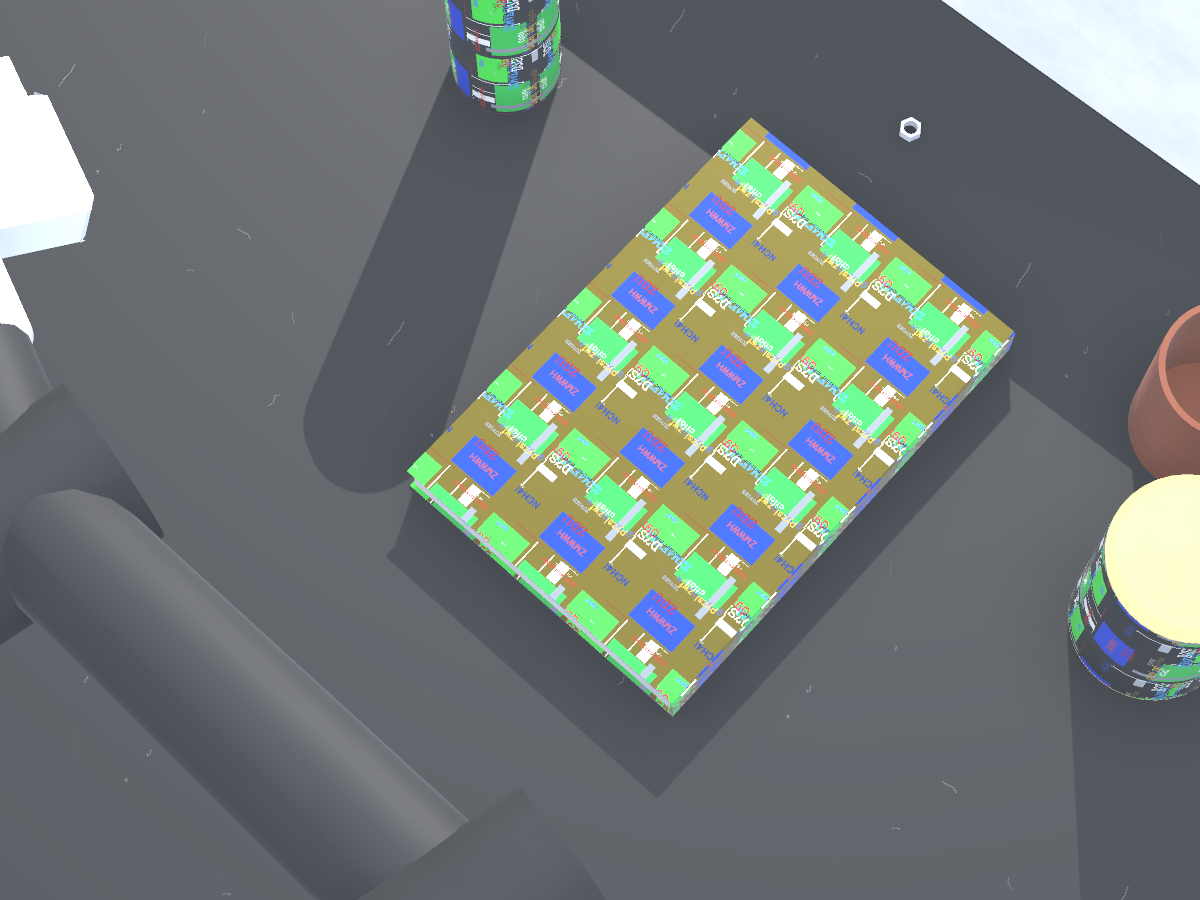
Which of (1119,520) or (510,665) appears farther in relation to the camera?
(510,665)

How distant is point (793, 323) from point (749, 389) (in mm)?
39

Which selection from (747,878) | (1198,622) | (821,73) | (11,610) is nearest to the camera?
(11,610)

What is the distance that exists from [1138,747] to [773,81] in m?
0.365

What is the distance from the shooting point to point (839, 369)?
4.344ft

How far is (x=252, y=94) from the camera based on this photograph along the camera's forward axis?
1394 mm

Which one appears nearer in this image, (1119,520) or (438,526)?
(1119,520)

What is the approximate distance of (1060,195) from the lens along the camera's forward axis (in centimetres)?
137.6

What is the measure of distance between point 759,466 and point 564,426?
0.299ft

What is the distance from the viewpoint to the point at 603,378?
1323 mm

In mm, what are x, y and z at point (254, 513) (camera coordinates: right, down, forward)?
(-159, 29, 1327)

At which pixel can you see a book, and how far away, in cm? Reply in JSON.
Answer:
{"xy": [710, 413], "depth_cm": 131.7}

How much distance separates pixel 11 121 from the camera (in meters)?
1.141

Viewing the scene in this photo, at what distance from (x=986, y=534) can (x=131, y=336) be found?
1.346 ft

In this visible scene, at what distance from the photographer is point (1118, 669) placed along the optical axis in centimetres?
126.7

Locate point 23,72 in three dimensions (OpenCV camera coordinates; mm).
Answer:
(-280, -184, 1398)

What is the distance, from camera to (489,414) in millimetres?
1317

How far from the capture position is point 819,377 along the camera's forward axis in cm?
132.3
